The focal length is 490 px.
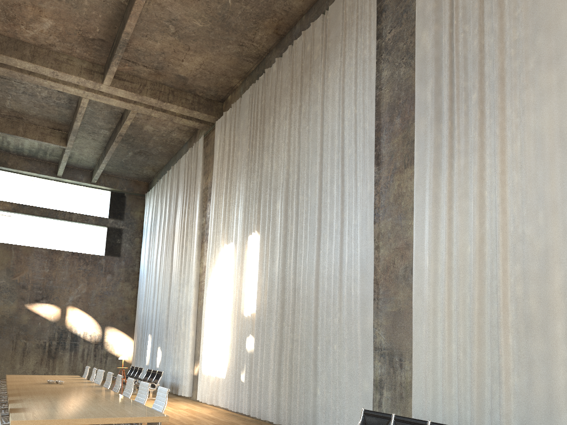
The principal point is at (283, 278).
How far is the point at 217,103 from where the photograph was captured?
50.8 feet

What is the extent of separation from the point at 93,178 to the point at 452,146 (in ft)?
60.7

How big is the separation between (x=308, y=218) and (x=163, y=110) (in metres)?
8.02

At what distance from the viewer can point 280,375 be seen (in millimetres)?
10127

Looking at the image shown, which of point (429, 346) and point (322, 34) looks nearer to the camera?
point (429, 346)

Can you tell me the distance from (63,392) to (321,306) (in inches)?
181

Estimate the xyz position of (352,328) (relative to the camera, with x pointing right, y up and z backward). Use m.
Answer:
(1.17, -0.85, -8.22)

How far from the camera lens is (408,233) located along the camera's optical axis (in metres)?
7.52

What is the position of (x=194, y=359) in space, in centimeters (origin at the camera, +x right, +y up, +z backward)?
(-280, -256, -1522)

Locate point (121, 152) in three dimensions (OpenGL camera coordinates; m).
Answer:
(-6.61, 5.14, -19.87)

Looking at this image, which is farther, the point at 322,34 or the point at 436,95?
the point at 322,34

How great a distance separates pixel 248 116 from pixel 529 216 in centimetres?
921

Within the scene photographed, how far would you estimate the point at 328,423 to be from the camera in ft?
27.9

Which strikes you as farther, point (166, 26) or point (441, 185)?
point (166, 26)

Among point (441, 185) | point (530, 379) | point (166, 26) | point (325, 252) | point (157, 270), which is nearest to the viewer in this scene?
point (530, 379)

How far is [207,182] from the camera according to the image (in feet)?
52.5

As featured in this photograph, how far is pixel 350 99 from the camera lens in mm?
8995

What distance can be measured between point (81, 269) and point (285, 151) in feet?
46.8

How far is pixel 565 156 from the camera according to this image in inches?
209

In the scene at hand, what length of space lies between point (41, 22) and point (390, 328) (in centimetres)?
1133

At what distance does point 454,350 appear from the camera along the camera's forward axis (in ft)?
20.8

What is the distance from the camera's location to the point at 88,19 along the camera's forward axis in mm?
11826

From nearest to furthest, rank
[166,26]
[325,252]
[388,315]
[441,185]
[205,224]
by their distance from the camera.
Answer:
[441,185] < [388,315] < [325,252] < [166,26] < [205,224]
